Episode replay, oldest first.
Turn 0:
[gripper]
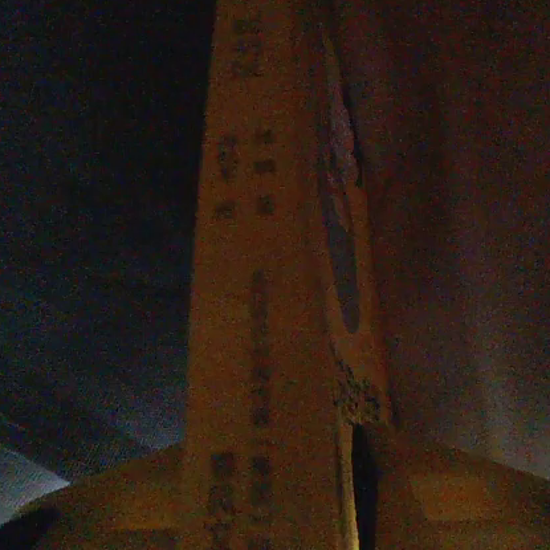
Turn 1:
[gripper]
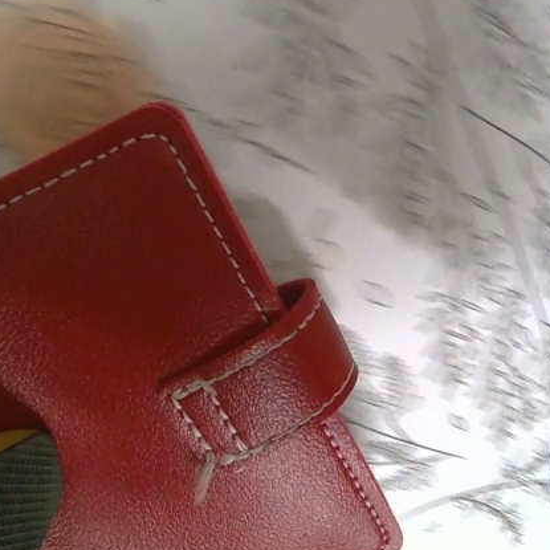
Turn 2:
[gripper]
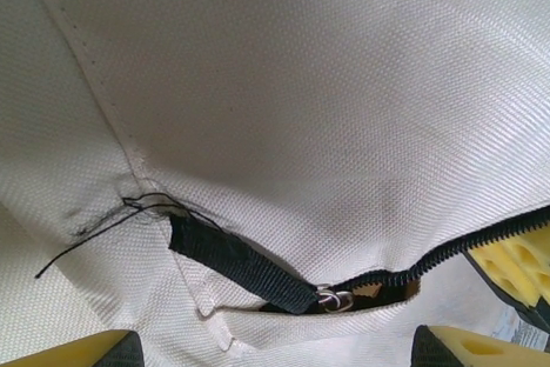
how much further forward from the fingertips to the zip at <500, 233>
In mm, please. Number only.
44
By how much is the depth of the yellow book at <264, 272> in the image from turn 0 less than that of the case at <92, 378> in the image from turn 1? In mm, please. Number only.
21
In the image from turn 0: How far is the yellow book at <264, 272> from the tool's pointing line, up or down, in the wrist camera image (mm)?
up by 41
